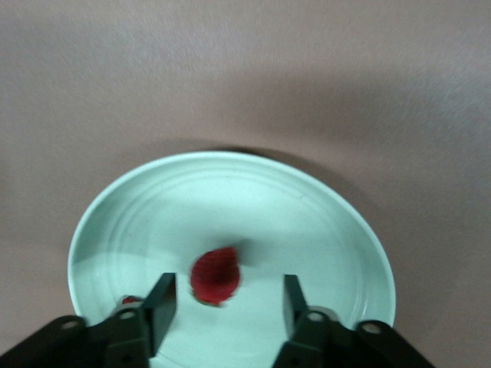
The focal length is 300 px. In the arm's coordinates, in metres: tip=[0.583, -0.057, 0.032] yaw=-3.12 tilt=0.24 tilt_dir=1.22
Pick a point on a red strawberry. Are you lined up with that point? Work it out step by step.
Red strawberry: pixel (215, 275)
Going straight down, the gripper lands at: (231, 289)
Offset right in the image ≈ -0.010 m
Offset up in the image ≈ 0.008 m
Image right, in the arm's axes = (cos(yaw), sin(yaw)) = (cos(-3.12), sin(-3.12)) = (-1.000, -0.022)
Image up, in the arm's axes = (-sin(yaw), cos(yaw)) = (0.022, -1.000)
Move = offset right × image right + offset up × image up = -0.010 × (-1.000, -0.022) + 0.008 × (0.022, -1.000) = (0.010, -0.008) m
Target = tip + move = (0.583, -0.057) + (0.010, -0.008) = (0.593, -0.065) m
Length of the move = √(0.010² + (-0.008)²) = 0.013 m
Lined up (within 0.02 m)? 0.013 < 0.02, so yes
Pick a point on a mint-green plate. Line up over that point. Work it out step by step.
Mint-green plate: pixel (178, 207)
Going straight down, the gripper lands at: (231, 289)
Offset right in the image ≈ -0.036 m
Offset up in the image ≈ 0.042 m
Image right, in the arm's axes = (cos(yaw), sin(yaw)) = (cos(-3.12), sin(-3.12)) = (-1.000, -0.022)
Image up, in the arm's axes = (-sin(yaw), cos(yaw)) = (0.022, -1.000)
Move = offset right × image right + offset up × image up = -0.036 × (-1.000, -0.022) + 0.042 × (0.022, -1.000) = (0.037, -0.041) m
Target = tip + move = (0.583, -0.057) + (0.037, -0.041) = (0.620, -0.098) m
Length of the move = √(0.037² + (-0.041)²) = 0.055 m
Lined up already (within 0.02 m)? 0.055 ≥ 0.02, so no
